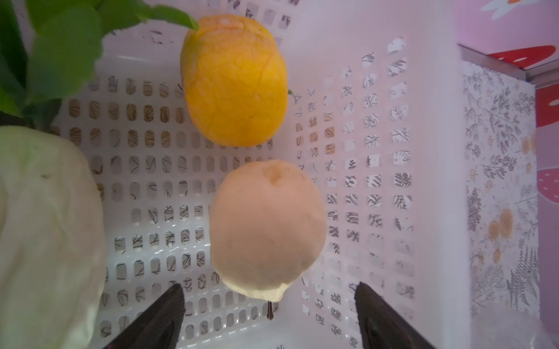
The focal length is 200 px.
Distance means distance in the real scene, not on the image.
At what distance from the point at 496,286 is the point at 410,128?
0.396 meters

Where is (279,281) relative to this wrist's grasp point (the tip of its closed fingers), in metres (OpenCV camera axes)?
(0.005, -0.003, 0.007)

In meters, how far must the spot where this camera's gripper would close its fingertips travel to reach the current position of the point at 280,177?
0.054

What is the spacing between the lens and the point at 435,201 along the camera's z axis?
0.085 metres

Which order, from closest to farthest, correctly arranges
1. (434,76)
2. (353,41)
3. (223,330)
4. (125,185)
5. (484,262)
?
1. (434,76)
2. (353,41)
3. (125,185)
4. (223,330)
5. (484,262)

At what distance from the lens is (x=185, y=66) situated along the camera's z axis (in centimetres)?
9.6

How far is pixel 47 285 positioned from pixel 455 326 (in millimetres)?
179

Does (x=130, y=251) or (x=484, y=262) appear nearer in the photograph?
(x=130, y=251)

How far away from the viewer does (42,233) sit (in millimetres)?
82

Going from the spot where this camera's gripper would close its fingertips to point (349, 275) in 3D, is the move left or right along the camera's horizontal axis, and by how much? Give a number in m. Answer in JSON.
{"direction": "right", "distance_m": 0.049}

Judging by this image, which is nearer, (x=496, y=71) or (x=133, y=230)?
(x=133, y=230)

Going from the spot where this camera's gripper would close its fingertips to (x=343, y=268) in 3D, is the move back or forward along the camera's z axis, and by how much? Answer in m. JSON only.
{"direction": "forward", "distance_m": 0.029}

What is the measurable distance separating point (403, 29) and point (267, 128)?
0.246 feet

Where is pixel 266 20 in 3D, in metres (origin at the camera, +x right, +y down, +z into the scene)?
(-0.003, -0.091, 0.116)

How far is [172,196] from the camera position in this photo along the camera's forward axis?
0.445ft

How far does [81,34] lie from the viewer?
67 millimetres

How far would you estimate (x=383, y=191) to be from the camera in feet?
0.328

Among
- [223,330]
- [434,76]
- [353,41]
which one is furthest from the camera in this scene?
[223,330]

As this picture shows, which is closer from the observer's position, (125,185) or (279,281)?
(279,281)

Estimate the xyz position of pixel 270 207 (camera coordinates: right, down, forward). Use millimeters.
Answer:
(-1, 11, 98)

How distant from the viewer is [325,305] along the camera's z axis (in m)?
0.138

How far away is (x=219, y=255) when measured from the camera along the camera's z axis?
101mm

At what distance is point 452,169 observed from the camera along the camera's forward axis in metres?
0.083

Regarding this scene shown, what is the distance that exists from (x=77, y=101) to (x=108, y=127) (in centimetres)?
2.0

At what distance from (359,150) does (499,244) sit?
1.257 ft

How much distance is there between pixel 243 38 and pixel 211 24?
0.018m

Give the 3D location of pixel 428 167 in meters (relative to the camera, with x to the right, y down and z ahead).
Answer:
(0.069, -0.006, 0.086)
